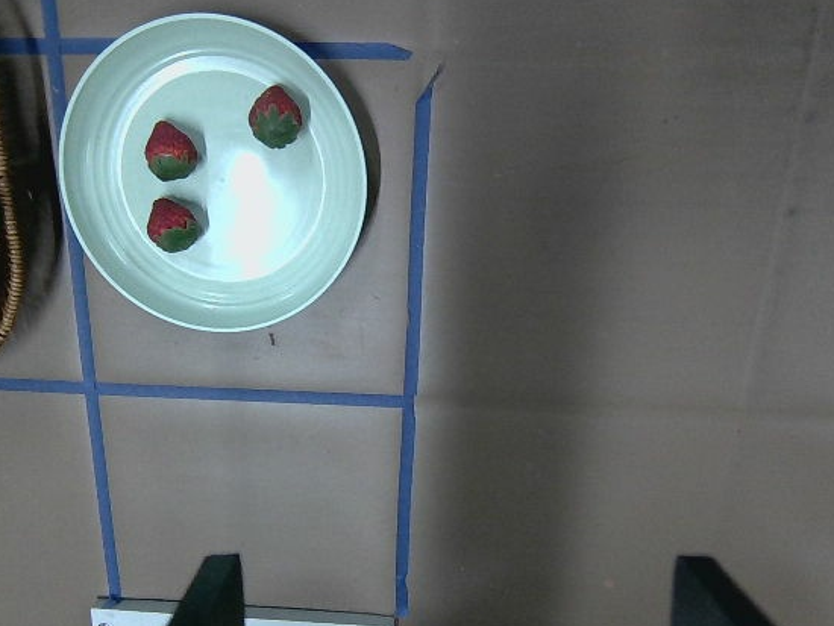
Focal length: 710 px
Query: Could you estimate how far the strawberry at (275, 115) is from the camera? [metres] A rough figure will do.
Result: 0.44 m
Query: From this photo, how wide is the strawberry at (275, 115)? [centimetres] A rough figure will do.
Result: 3 cm
